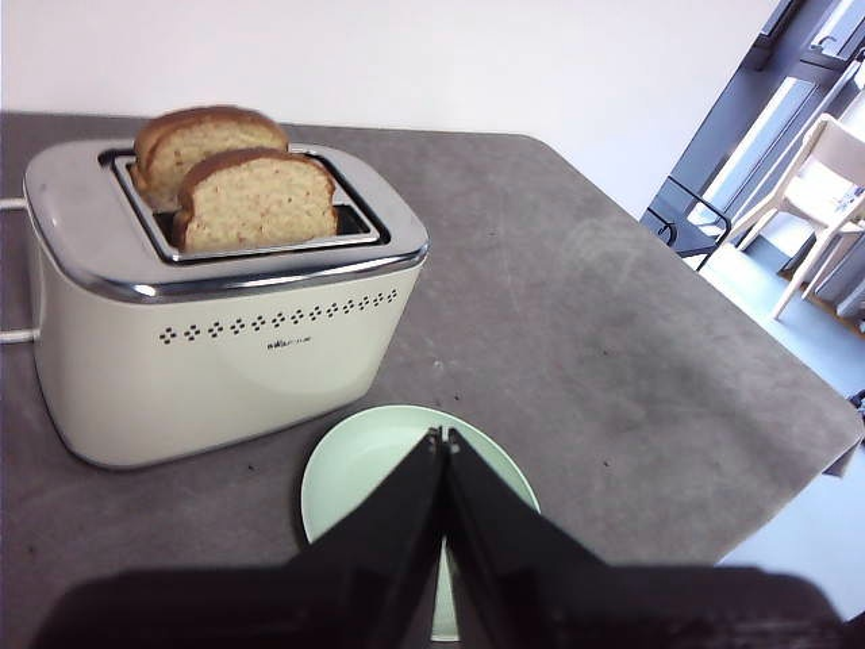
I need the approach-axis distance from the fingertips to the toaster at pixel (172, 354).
Still 8.8 in.
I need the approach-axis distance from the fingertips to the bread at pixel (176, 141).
Still 11.4 in.
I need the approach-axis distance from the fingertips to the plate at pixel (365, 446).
Still 13.2 in.
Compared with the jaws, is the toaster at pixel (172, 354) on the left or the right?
Confirmed: left.
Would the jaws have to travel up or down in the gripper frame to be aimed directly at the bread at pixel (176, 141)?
Shift up.
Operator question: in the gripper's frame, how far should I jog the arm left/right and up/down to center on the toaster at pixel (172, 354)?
You'd move 6.3 in left and 2.9 in down.
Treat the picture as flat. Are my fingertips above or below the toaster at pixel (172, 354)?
The fingertips appear below the toaster at pixel (172, 354) in the picture.
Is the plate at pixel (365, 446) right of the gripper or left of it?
Left, I think.
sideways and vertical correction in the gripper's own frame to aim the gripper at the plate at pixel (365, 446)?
The gripper should go 2.6 in left and 8.1 in down.
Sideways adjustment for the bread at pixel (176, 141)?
6.6 in left or so.
